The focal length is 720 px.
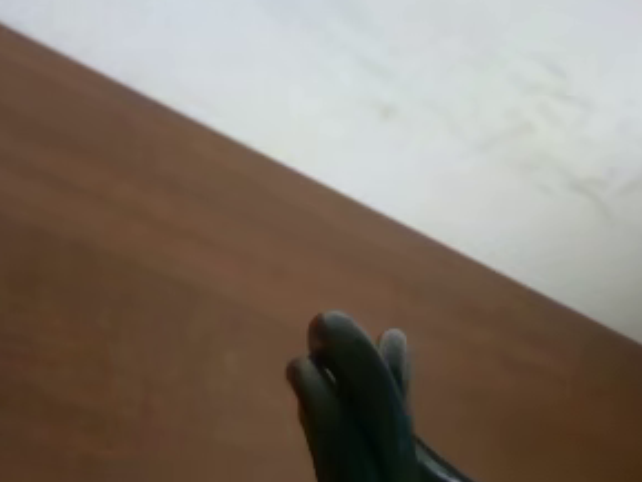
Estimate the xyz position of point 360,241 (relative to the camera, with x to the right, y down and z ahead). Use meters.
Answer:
(0.036, 0.001, 0.627)

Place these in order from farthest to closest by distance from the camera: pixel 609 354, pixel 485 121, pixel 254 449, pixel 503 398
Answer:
pixel 609 354 > pixel 503 398 > pixel 485 121 > pixel 254 449

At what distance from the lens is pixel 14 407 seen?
0.394m

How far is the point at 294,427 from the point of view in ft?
1.594

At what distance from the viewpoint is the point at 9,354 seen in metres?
0.408

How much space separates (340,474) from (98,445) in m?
0.356

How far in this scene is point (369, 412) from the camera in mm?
90

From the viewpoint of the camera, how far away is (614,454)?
681mm

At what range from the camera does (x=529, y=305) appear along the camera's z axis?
73.0cm

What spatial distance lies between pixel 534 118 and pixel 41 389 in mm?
405

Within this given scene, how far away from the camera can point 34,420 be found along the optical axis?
396 mm

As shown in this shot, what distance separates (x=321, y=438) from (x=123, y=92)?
1.680 ft

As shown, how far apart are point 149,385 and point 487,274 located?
1.262 feet

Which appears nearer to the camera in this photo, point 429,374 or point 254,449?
point 254,449

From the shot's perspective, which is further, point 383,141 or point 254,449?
point 383,141

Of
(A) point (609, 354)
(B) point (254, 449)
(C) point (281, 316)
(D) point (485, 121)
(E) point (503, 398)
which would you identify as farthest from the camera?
(A) point (609, 354)

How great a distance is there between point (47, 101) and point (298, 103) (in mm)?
178

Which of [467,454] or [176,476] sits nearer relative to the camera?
[176,476]

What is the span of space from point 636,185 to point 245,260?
0.351 meters

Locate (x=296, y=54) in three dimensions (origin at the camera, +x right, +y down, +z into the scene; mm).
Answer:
(-16, -135, 537)

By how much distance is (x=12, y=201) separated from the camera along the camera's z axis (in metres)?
0.460

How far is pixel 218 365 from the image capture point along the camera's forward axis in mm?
479

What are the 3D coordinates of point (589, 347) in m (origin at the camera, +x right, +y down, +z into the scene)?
(0.293, 0.116, 0.756)
